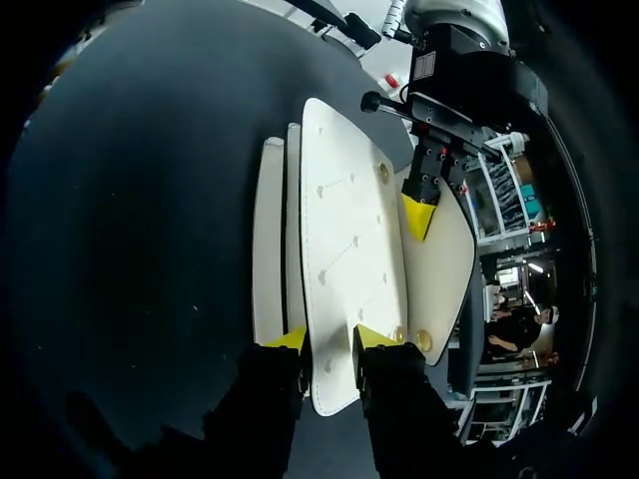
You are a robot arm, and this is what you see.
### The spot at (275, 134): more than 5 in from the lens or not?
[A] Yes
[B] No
[A] Yes

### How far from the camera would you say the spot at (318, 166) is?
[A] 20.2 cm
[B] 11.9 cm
[B] 11.9 cm

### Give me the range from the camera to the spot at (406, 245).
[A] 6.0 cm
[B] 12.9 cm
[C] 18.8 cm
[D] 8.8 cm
[C] 18.8 cm

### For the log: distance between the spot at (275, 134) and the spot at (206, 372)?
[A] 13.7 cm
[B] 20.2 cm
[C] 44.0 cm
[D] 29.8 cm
[B] 20.2 cm

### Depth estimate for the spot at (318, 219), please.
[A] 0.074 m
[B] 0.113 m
[B] 0.113 m

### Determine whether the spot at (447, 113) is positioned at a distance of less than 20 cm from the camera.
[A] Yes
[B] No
[A] Yes

